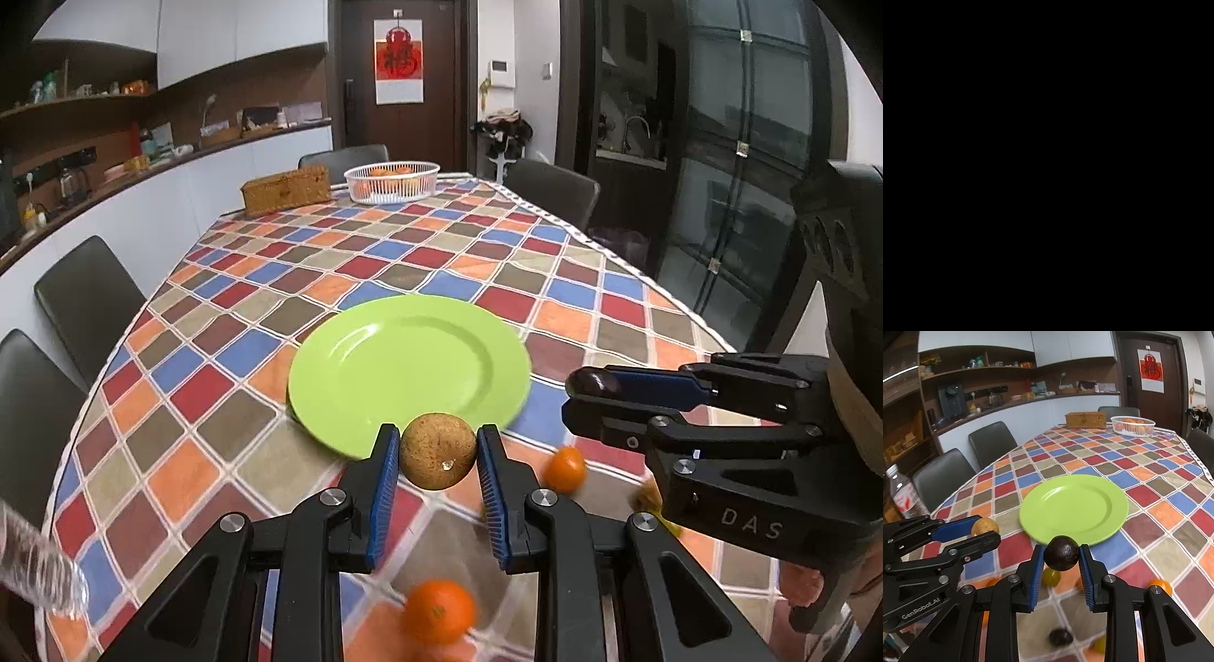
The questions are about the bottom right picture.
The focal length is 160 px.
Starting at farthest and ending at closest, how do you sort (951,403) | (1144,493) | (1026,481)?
(951,403), (1026,481), (1144,493)

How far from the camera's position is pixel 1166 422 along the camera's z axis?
5.258 ft

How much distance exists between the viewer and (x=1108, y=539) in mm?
245

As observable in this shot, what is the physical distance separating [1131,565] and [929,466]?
1.021 metres

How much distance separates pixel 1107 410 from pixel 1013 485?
1.090 meters

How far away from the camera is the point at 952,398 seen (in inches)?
41.16

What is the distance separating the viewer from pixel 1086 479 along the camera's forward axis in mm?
375

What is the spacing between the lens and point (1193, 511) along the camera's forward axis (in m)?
0.236

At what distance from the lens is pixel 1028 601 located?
0.063m

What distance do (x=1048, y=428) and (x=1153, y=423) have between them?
146.2 cm

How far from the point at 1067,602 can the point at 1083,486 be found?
0.260m

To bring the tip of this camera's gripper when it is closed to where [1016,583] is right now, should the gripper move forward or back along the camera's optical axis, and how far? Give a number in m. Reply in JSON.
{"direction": "back", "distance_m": 0.054}

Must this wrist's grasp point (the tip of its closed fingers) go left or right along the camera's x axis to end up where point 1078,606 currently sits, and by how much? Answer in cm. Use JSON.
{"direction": "right", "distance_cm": 2.5}

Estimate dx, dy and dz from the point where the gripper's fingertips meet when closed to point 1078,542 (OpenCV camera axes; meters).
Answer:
(0.035, 0.027, 0.106)

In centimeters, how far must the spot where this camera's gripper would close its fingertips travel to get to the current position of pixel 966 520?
10.5

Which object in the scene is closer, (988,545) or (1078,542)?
(988,545)

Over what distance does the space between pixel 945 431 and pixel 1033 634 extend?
1141mm

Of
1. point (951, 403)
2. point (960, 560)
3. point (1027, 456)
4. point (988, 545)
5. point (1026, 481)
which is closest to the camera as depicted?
point (960, 560)

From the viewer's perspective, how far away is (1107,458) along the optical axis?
1.627 feet

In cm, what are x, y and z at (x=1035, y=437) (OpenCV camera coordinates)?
(-8.1, -35.7, 90.0)

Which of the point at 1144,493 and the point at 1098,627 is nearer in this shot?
the point at 1098,627

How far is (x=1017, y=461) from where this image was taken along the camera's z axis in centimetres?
62.0

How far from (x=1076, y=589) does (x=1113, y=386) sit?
221.6 centimetres

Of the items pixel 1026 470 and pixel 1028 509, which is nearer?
pixel 1028 509

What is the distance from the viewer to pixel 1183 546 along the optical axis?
0.187 meters

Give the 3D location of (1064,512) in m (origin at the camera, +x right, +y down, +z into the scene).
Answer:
(0.031, 0.033, 0.312)

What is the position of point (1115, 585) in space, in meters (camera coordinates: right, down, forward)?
(0.033, 0.045, 0.065)
